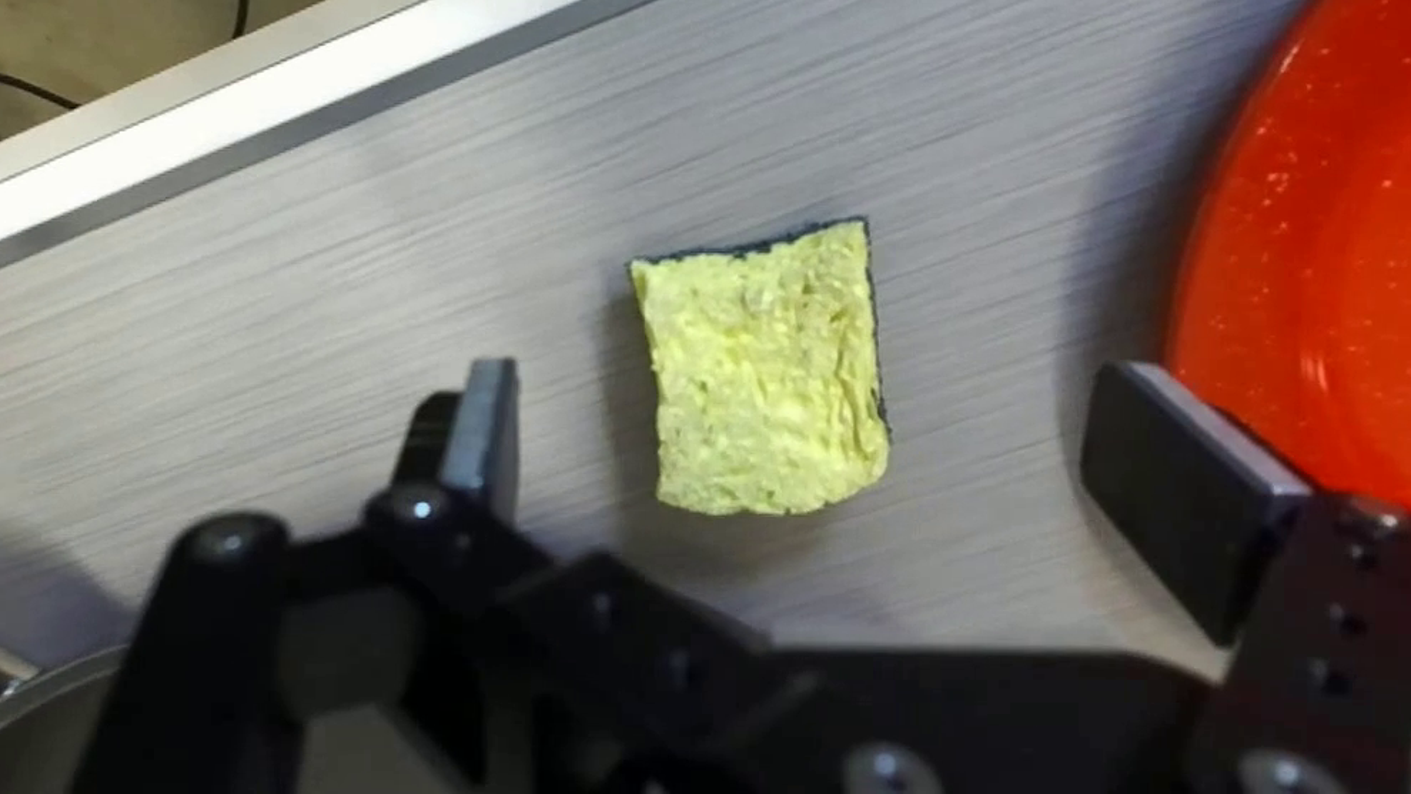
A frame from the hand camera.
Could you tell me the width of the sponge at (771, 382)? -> About 4.9 centimeters.
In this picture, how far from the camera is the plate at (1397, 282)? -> About 23.6 centimeters.
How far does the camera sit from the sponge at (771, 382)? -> About 23.5 centimeters.
